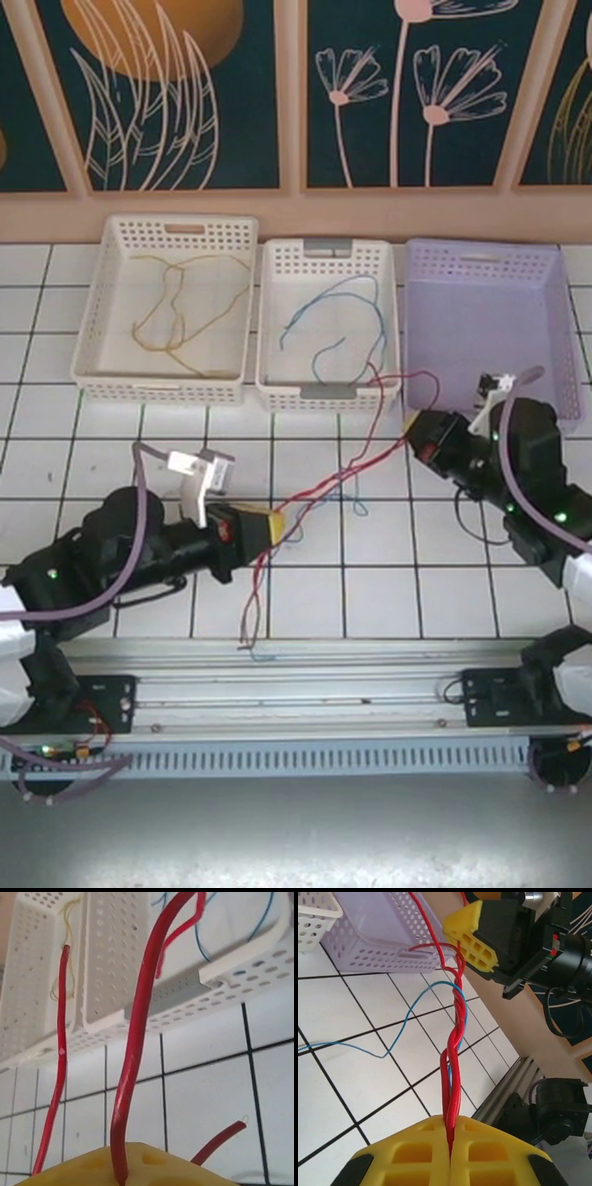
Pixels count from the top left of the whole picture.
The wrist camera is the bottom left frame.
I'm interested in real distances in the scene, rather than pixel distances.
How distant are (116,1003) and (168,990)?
0.120 metres

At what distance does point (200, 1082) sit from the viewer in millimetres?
323

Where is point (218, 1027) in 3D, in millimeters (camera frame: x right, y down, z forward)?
(63, -10, 321)

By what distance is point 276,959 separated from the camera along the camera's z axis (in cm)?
23.3

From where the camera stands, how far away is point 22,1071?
646 mm

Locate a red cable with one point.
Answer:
(138,1038)

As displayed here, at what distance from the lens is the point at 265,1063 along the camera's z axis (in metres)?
0.280

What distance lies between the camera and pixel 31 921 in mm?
640

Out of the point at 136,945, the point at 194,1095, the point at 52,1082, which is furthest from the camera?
the point at 52,1082

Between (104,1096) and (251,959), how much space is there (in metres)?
0.272

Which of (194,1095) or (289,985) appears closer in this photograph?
(289,985)

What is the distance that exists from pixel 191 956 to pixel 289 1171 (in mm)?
212

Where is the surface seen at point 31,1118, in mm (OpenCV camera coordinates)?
(-190, 131, 572)

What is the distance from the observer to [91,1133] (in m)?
0.434

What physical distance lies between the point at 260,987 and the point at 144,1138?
18.9cm

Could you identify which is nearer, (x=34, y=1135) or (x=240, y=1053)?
(x=240, y=1053)

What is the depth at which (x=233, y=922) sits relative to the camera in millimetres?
328

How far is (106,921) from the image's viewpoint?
38.8 centimetres
